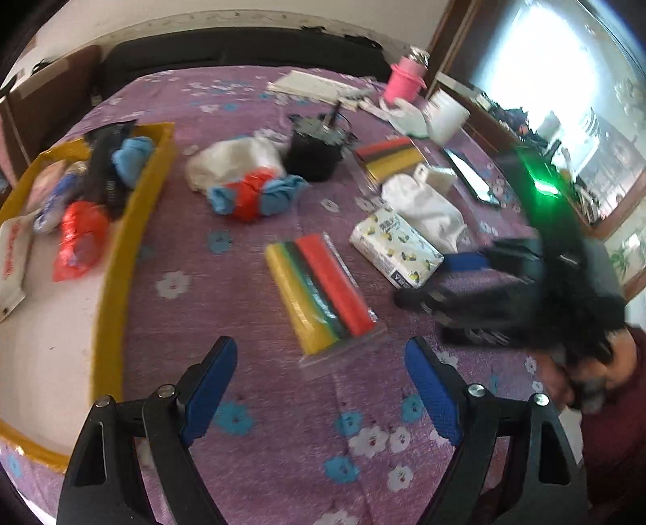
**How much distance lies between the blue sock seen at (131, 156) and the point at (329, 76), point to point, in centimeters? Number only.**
59.0

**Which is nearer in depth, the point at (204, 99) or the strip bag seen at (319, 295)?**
strip bag seen at (319, 295)

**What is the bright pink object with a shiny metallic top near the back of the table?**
A pump dispenser bottle

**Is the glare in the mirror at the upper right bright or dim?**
Bright

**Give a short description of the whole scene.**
A table with a purple floral tablecloth holds a yellow-rimmed tray, rolled cloth bundles, packs of coloured strips, tissues and other small items. Two black gripper fingers with blue pads reach in from the bottom, and a person's hand holds another black device on the right. A mirror reflecting bright light stands in the background.

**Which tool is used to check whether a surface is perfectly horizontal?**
A spirit level

